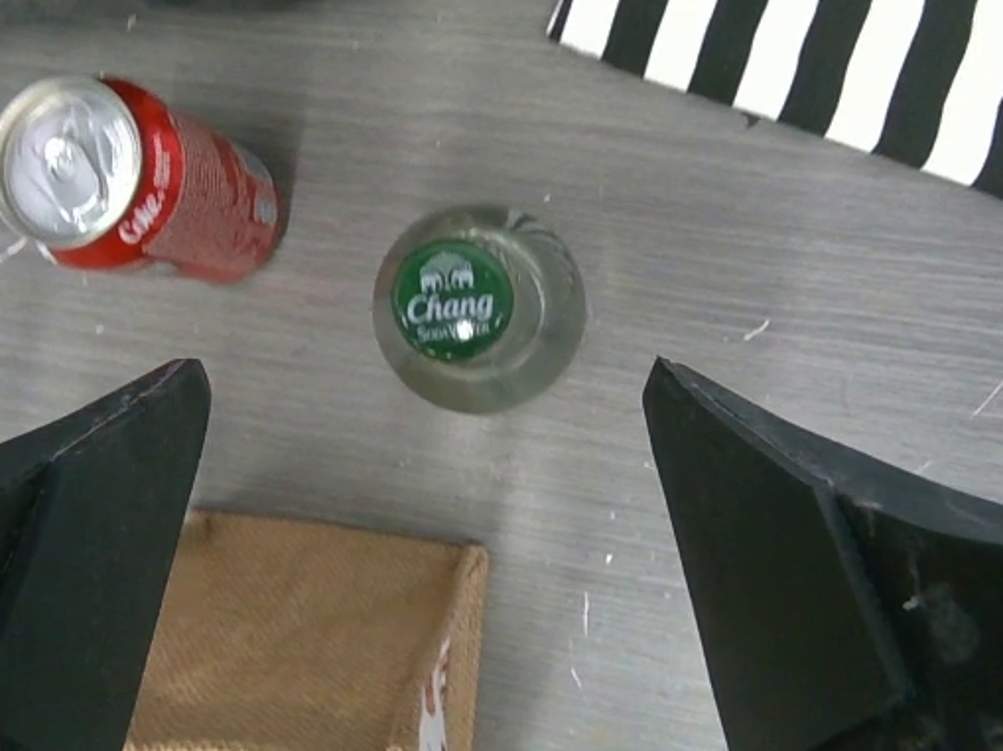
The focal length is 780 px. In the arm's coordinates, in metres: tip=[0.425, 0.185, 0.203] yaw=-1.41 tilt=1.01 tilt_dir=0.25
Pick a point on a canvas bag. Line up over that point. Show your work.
Canvas bag: at (312, 637)
Spot straight below the gripper: (456, 380)
Offset right in the image: about -0.057 m
Offset up in the image: about -0.086 m
Image right, in the arm's axes = (cos(yaw), sin(yaw)) = (cos(-1.41), sin(-1.41)) = (0.160, -0.987)
Image up, in the arm's axes = (-sin(yaw), cos(yaw)) = (0.987, 0.160)
Move = offset right * image right + offset up * image up = -0.057 * (0.160, -0.987) + (-0.086) * (0.987, 0.160) = (-0.094, 0.042) m
Target = tip + move = (0.425, 0.185) + (-0.094, 0.042) = (0.331, 0.227) m
Distance to move = sqrt((-0.094)^2 + 0.042^2) = 0.103 m
Lined up to begin with (within 0.02 m)? 0.103 >= 0.02, so no
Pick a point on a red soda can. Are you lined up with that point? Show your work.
Red soda can: at (115, 180)
Spot straight below the gripper: (456, 380)
Offset right in the image: about -0.108 m
Offset up in the image: about 0.062 m
Image right, in the arm's axes = (cos(yaw), sin(yaw)) = (cos(-1.41), sin(-1.41)) = (0.160, -0.987)
Image up, in the arm's axes = (-sin(yaw), cos(yaw)) = (0.987, 0.160)
Move = offset right * image right + offset up * image up = -0.108 * (0.160, -0.987) + 0.062 * (0.987, 0.160) = (0.044, 0.117) m
Target = tip + move = (0.425, 0.185) + (0.044, 0.117) = (0.469, 0.302) m
Distance to move = sqrt(0.044^2 + 0.117^2) = 0.125 m
Lined up (within 0.02 m)? 0.125 >= 0.02, so no
